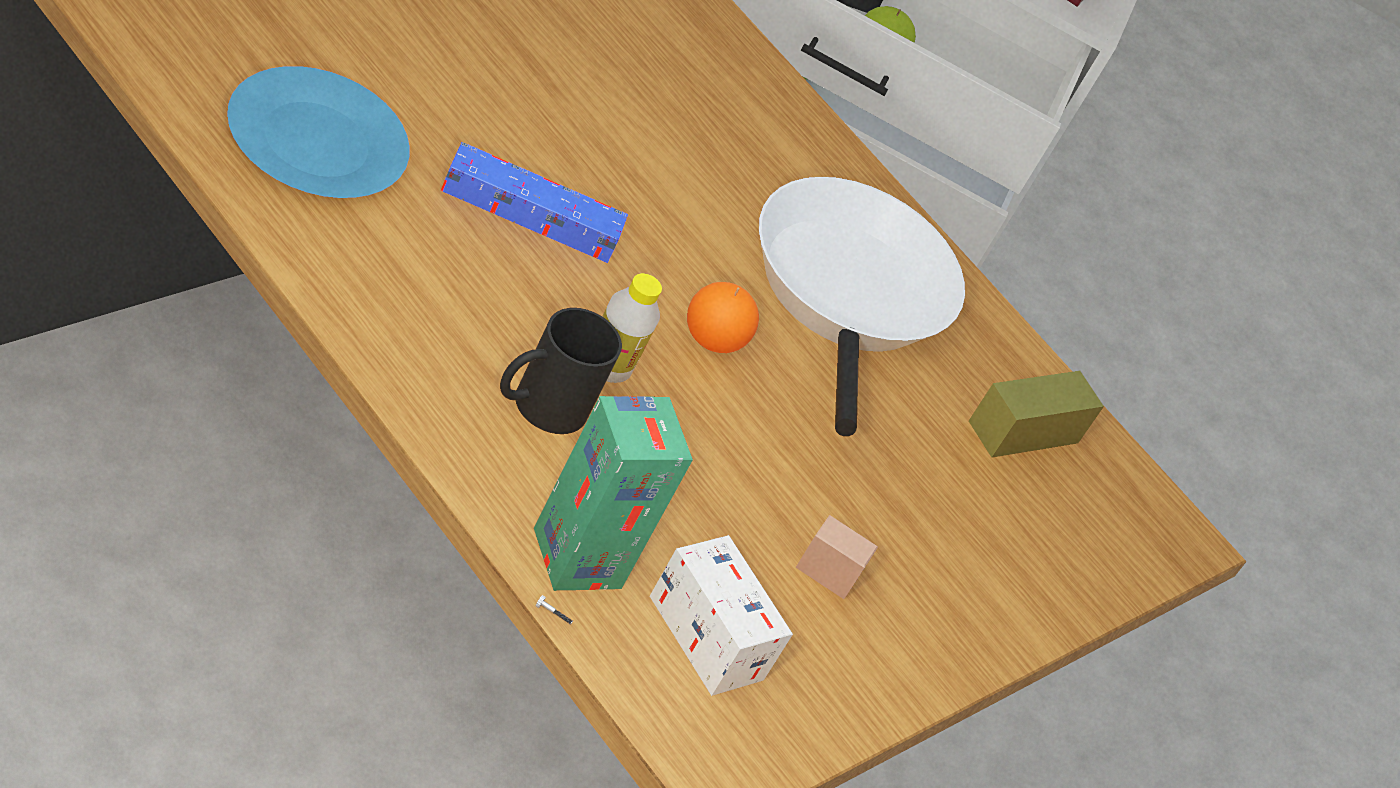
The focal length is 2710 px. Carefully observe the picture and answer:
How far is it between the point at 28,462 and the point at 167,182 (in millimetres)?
412

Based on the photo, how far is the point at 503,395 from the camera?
102.19 inches

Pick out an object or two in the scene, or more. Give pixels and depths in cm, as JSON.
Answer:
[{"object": "plate", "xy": [318, 132], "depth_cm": 278.7}, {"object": "bottle", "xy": [633, 322], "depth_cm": 264.5}]

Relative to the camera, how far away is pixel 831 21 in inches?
141.24

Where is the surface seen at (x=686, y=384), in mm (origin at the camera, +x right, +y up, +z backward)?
(-14, 10, -2740)

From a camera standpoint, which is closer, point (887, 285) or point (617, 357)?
point (617, 357)

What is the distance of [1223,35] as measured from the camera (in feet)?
17.247

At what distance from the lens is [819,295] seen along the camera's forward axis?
2900 millimetres

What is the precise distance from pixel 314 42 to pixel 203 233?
91.0 centimetres

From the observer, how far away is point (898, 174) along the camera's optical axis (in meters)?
3.661

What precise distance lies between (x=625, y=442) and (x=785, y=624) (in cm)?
23.7

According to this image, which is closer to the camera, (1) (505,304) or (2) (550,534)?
(2) (550,534)

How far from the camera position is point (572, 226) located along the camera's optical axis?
9.170 ft

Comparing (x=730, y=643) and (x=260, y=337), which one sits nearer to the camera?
(x=730, y=643)

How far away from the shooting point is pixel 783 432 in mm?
2745

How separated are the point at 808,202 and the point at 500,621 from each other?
91.9 centimetres

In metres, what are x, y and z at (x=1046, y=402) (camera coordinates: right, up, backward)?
(0.362, -0.009, -2.827)

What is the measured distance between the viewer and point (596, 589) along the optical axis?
8.240 feet
